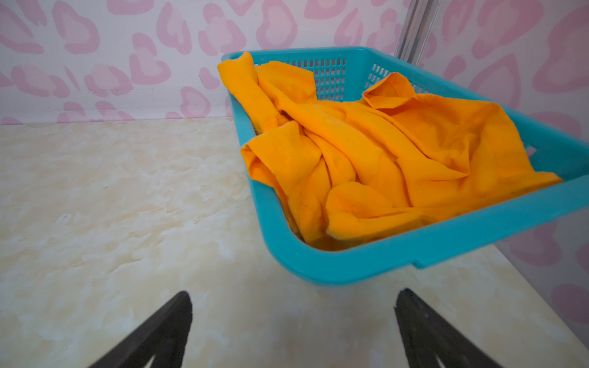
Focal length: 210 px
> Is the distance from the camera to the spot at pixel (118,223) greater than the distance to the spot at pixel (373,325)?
Yes.
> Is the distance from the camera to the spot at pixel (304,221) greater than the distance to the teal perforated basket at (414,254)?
Yes.
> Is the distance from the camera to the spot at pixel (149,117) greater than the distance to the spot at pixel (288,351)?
Yes.
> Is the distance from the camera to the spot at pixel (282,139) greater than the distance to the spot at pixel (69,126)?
No.
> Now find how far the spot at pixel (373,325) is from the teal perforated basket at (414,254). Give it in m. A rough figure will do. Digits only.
0.11
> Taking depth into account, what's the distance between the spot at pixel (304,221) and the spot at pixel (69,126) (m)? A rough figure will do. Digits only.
0.47
